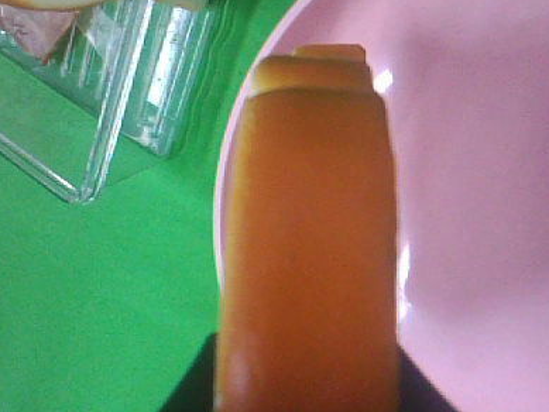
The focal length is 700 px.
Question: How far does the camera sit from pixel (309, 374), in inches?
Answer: 3.0 in

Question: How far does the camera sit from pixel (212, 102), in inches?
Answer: 10.6 in

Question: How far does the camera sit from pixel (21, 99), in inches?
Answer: 11.8 in

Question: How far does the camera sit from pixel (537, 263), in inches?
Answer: 8.4 in

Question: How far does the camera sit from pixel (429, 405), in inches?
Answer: 3.5 in

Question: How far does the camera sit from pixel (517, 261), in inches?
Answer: 8.5 in

